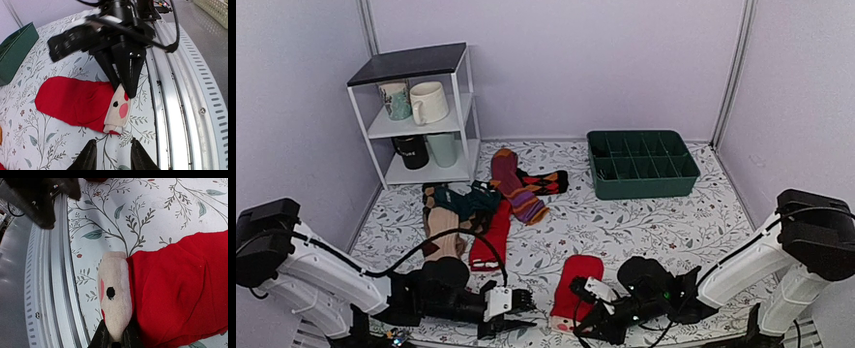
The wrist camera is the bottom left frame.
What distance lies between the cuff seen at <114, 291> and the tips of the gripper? The cuff seen at <114, 291> sits 3.5 cm from the gripper's fingertips.
